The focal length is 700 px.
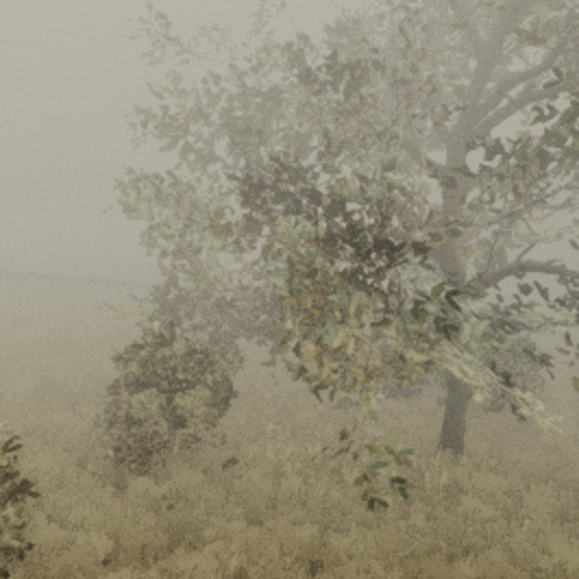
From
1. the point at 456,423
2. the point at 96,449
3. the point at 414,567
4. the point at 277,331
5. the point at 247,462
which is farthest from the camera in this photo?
the point at 277,331

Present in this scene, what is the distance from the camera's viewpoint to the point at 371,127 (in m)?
11.0

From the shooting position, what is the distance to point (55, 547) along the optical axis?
964 centimetres

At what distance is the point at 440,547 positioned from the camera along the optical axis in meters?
10.9

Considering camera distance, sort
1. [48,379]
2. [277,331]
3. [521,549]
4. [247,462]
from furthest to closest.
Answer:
[48,379]
[277,331]
[247,462]
[521,549]

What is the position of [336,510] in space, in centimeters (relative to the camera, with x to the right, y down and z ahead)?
(73, 337, 1145)

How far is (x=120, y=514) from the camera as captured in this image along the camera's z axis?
34.3 feet

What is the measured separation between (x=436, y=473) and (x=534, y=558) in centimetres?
265

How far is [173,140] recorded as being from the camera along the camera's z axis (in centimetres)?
1415

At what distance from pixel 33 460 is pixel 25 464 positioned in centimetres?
15

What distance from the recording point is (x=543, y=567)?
10.4m

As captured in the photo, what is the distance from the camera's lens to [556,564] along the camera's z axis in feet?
34.7

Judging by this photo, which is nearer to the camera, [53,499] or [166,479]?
[53,499]

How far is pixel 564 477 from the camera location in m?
14.1

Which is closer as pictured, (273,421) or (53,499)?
(53,499)

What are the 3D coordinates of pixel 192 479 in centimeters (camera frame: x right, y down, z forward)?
(-157, 299, 1174)

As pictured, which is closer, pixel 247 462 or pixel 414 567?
pixel 414 567

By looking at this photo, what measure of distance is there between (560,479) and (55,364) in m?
12.8

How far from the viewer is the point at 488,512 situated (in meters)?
11.7

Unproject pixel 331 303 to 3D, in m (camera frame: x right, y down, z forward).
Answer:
(0.58, 0.14, 9.69)

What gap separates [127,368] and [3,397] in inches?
183
